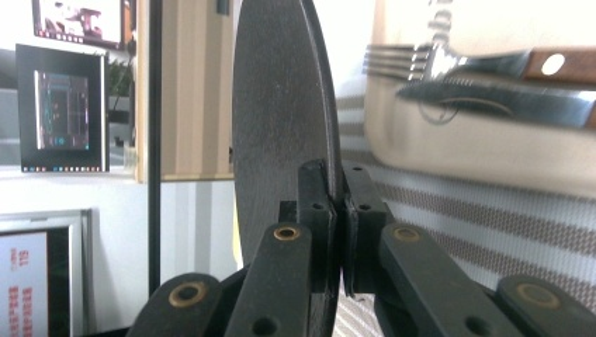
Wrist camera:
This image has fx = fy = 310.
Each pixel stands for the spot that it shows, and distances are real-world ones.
A straight line from pixel (294, 250) to pixel (249, 162) would be 164 mm long.
Looking at pixel (374, 65) and pixel (17, 96), the camera sits closer to pixel (374, 65).
The camera depth at pixel (249, 162) is 225 mm.
Looking through the camera, pixel (305, 250) is about 67 mm away.
